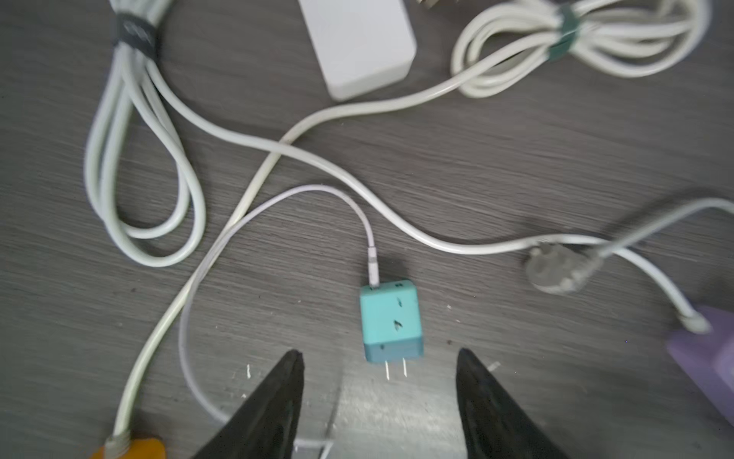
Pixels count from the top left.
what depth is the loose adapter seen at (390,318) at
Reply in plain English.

Around 171 mm.

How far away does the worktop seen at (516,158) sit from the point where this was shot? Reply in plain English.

204 mm from the camera.

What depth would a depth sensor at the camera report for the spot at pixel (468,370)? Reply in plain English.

Somewhere near 82 mm.

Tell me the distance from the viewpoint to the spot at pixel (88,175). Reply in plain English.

It's about 176 mm away.

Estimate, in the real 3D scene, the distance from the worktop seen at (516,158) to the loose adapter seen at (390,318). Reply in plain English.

Estimated: 151 mm.

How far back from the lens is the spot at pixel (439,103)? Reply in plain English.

It's 201 mm away.

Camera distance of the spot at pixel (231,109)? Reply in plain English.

Estimated at 192 mm.

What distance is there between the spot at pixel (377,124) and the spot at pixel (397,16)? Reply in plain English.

Estimated: 66 mm.

